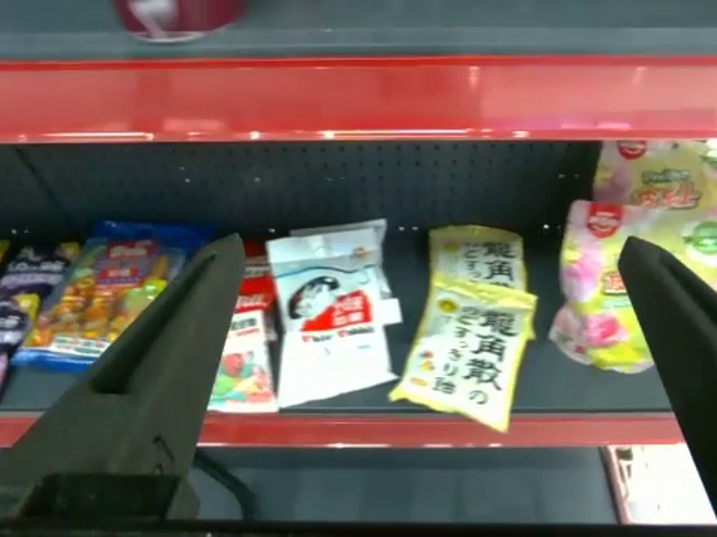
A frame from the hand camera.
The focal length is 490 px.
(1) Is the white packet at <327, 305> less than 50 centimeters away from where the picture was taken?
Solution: nope
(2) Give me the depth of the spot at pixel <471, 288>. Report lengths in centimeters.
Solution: About 64.9 centimeters.
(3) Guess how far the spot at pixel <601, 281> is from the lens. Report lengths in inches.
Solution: It's 20.2 inches away.
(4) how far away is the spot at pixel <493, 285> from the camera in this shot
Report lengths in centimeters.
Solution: Close to 64.8 centimeters.
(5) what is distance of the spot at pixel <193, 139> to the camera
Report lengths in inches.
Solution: I'd say 10.6 inches.
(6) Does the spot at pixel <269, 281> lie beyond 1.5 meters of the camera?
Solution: nope
